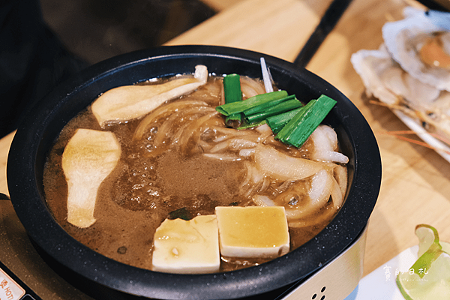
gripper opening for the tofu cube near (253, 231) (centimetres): 4
